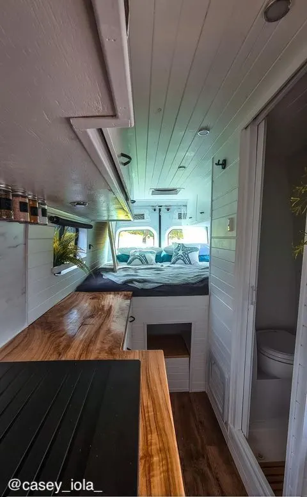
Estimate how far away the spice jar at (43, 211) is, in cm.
130.4
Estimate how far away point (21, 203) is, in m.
1.06
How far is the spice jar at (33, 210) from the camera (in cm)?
116.9
